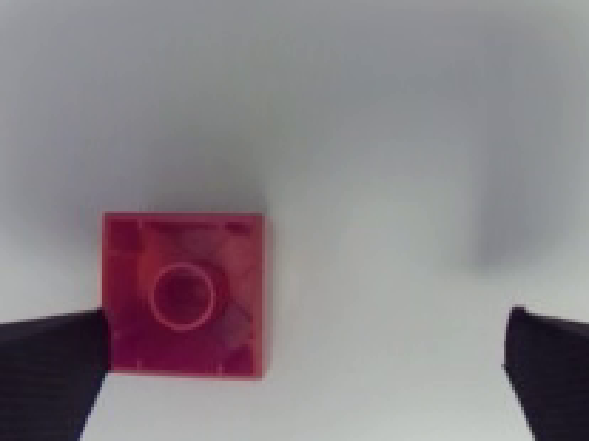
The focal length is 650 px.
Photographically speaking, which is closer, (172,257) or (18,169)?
(172,257)

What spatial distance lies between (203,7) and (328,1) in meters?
0.03

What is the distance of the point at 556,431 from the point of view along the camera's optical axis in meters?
0.10

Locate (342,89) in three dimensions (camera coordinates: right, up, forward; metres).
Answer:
(0.011, 0.030, 0.145)

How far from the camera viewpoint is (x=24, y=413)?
0.291 feet

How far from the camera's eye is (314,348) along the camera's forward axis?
14.1cm

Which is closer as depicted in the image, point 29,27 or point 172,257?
point 172,257

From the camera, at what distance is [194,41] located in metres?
0.15

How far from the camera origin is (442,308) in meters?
0.14

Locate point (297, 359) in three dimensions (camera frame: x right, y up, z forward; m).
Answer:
(0.001, -0.031, 0.142)

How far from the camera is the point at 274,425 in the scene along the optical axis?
0.462ft

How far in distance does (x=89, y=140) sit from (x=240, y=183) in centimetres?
3.8

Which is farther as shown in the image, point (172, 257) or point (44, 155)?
point (44, 155)

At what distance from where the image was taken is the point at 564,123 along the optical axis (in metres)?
0.14

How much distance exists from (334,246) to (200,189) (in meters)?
0.03

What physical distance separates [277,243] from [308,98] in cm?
3.4

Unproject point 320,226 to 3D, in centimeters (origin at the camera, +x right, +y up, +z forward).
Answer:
(0.6, -0.1, 14.3)

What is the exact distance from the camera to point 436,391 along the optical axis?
0.456ft

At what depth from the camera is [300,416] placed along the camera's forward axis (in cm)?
14.1

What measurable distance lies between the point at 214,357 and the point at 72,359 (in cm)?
2.8

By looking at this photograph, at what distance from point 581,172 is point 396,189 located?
0.04 m
